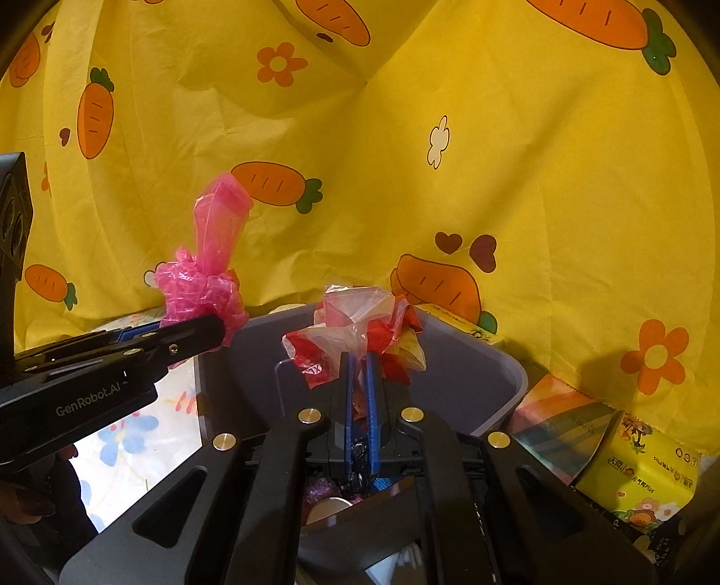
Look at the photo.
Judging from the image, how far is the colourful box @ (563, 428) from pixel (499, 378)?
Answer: 10.8 cm
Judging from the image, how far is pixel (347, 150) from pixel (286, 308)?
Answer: 29.4 cm
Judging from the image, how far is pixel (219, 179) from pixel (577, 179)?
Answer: 29.5 cm
